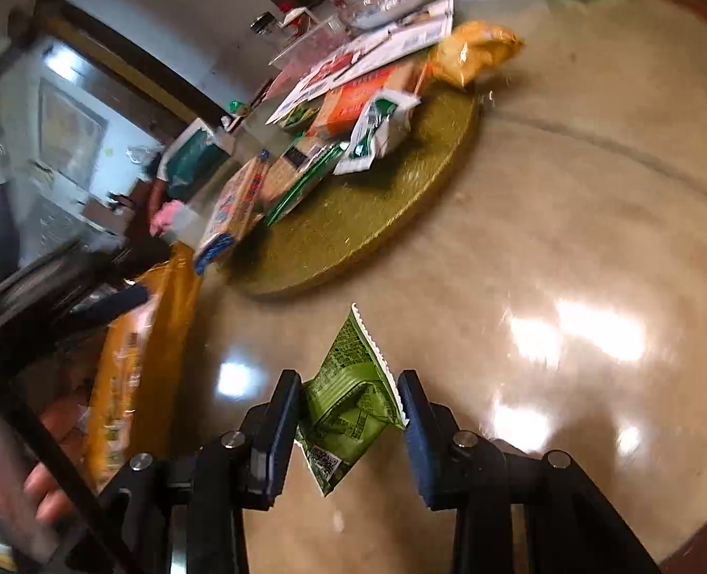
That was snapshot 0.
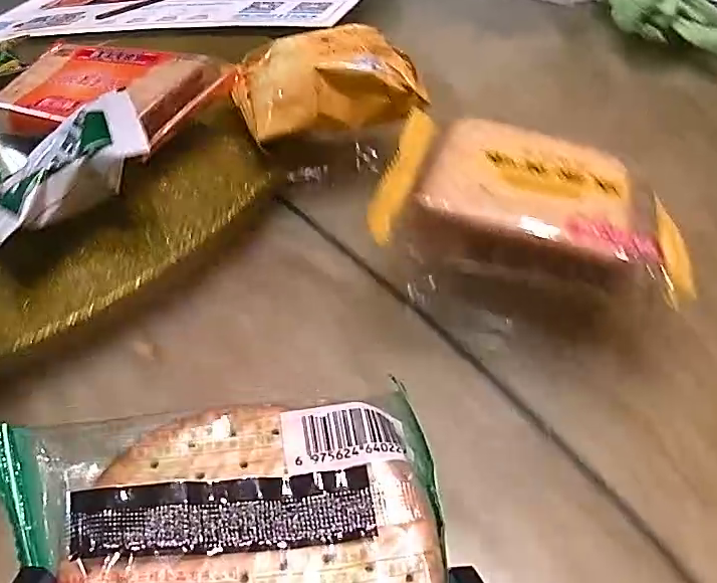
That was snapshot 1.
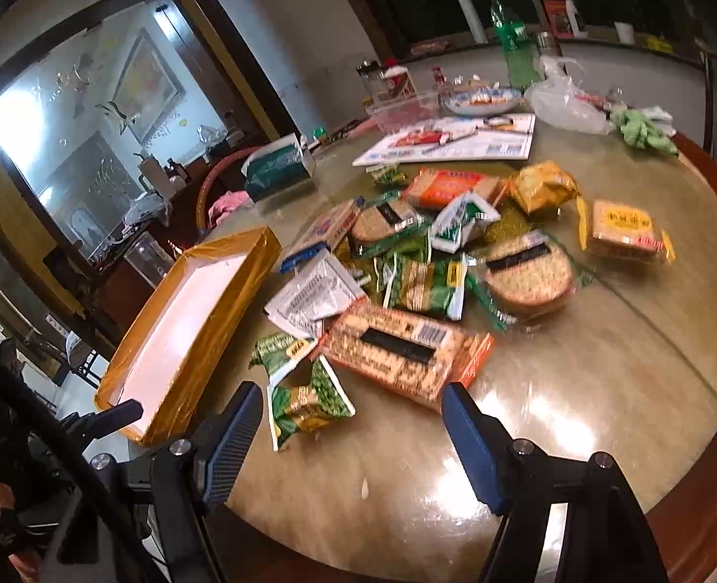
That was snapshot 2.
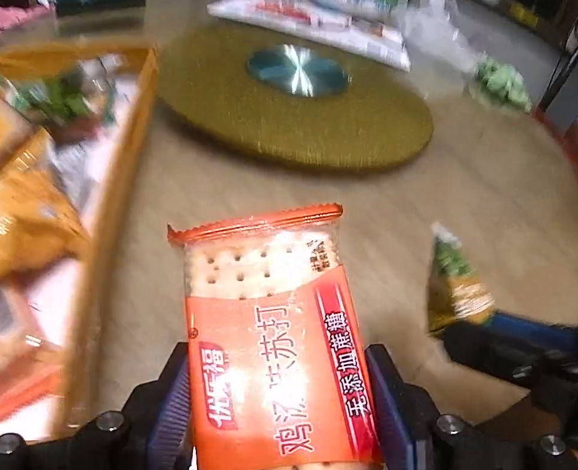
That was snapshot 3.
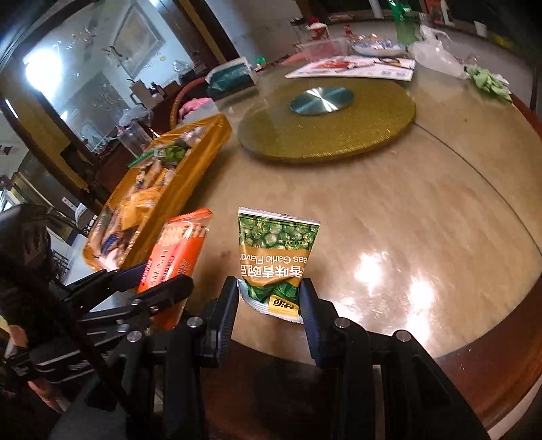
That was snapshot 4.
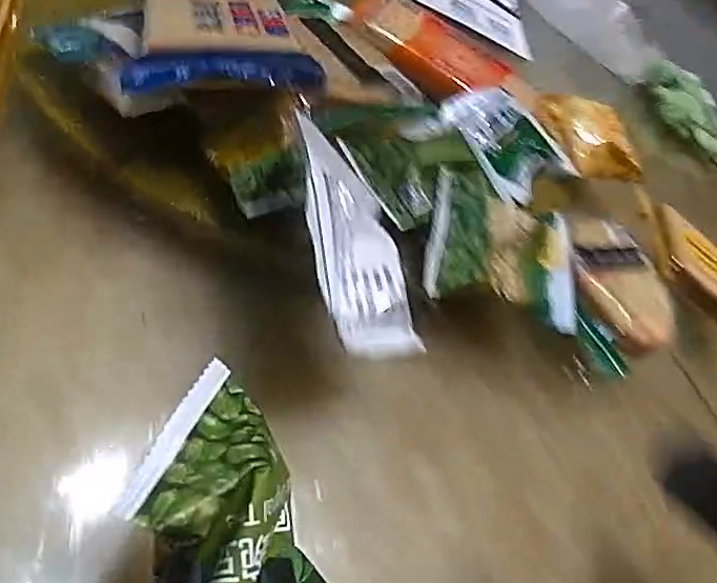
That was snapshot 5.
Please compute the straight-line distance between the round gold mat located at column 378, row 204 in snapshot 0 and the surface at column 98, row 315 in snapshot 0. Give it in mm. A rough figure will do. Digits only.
224

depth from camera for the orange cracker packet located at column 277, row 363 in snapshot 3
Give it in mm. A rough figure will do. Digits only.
106

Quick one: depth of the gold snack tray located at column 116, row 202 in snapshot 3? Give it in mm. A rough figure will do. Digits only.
175

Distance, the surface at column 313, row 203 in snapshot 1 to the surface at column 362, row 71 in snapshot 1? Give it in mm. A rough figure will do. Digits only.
57

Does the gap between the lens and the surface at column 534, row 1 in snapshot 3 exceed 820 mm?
yep

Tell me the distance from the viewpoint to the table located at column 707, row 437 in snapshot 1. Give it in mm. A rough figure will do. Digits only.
171

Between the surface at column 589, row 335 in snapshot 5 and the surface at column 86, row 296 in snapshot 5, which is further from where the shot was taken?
surface at column 589, row 335 in snapshot 5

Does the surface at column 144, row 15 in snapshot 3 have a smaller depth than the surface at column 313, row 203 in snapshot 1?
nope

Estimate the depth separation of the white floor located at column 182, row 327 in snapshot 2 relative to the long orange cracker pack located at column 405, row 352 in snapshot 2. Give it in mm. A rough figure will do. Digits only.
180

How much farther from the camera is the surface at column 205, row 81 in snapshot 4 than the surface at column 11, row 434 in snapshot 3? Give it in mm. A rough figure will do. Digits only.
1187

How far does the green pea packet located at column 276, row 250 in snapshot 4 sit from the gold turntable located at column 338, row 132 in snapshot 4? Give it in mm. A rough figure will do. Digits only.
207

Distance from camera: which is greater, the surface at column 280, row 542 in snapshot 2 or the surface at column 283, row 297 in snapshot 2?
surface at column 283, row 297 in snapshot 2

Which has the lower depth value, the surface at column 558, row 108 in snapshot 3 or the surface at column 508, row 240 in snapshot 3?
surface at column 508, row 240 in snapshot 3

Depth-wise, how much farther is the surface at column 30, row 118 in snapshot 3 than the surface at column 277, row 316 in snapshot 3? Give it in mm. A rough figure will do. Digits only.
66

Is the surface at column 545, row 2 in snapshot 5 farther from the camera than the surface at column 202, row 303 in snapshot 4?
yep

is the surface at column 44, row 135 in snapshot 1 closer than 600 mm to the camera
yep

